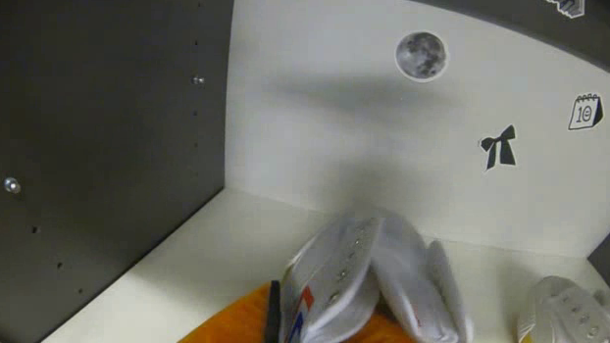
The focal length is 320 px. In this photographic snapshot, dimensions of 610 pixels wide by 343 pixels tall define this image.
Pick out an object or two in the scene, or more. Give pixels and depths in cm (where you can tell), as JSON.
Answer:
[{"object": "white shoe", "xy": [332, 284]}, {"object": "bow", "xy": [498, 147], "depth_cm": 23.0}, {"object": "moon", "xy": [422, 56], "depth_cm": 20.5}]

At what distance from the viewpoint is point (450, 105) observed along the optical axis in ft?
0.728

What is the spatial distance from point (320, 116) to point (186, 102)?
11.3 cm

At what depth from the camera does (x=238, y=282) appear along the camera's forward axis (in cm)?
20.7

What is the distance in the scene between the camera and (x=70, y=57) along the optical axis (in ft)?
0.303

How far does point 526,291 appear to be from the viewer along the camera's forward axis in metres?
0.222

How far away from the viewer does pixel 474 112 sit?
0.717 ft

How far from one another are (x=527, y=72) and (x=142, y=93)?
0.268 m

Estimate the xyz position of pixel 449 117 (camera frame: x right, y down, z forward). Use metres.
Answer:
(0.117, -0.048, 0.228)

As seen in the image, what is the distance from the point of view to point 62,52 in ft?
0.285

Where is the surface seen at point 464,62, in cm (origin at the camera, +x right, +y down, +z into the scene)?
(12.0, -9.1, 19.7)

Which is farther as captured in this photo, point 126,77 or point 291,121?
point 291,121

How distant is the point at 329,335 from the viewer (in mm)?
89

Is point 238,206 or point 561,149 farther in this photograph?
point 238,206

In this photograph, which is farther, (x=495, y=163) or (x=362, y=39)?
(x=495, y=163)

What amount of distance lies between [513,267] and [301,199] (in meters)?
0.245

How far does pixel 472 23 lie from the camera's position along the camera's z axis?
0.576 ft

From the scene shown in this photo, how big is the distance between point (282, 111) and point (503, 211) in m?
0.246
